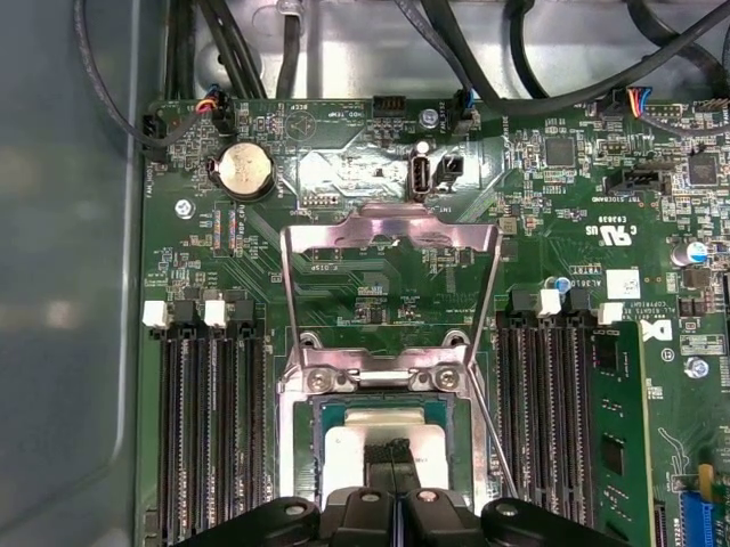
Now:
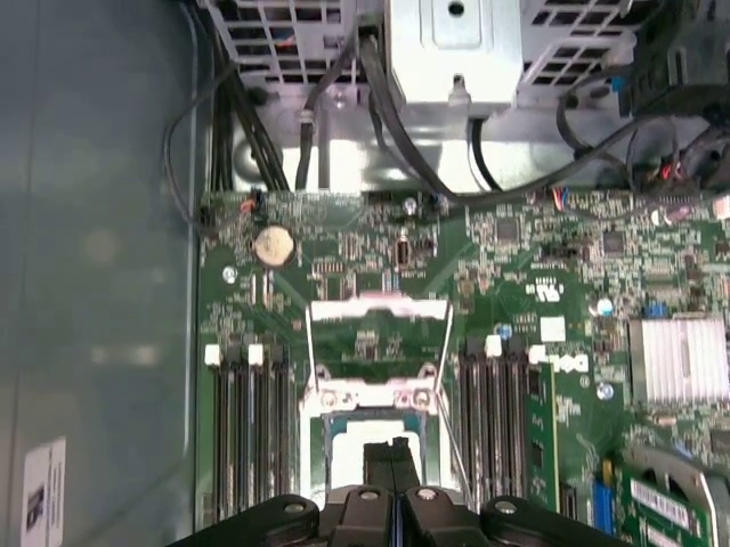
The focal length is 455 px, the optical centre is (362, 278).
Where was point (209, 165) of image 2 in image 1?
[163, 72]
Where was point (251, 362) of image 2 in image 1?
[209, 324]
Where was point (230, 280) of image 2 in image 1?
[186, 217]
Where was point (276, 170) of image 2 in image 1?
[251, 76]
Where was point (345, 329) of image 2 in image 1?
[341, 283]
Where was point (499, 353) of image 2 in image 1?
[556, 312]
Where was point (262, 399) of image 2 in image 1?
[227, 377]
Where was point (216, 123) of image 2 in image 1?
[172, 18]
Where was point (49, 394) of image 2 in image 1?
out of view
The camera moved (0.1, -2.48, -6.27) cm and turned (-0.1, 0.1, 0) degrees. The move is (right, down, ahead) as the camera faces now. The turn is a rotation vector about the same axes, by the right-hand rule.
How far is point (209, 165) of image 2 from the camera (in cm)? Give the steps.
In image 1: (163, 72)
Lens distortion: small
With the camera's turn undone = (163, 72) rotated by (0.1, -0.1, 0) degrees = (162, 71)
Parallax in y = 71 - 165 = -94 px
Pixels from centre = 71 - 278 = -207 px
Depth = (focal length × move down - pixels from centre × move ahead) / parallax = (455 × (-2.48) - (-207) × (-6.27)) / (-94) = (-1128.4 - 1297.89) / (-94) = -2426.29 / (-94) = 25.8 cm
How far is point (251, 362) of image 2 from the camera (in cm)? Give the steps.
In image 1: (209, 324)
Lens distortion: small
With the camera's turn undone = (209, 324) rotated by (0.1, -0.1, 0) degrees = (208, 323)
Parallax in x = 208 - 251 = -43 px
Pixels from centre = 208 - 362 = -154 px
Depth = (focal length × move right - pixels from centre × move ahead) / parallax = (455 × 0.1 - (-154) × (-6.27)) / (-43) = (45.5 - 965.58) / (-43) = -920.08 / (-43) = 21.4 cm
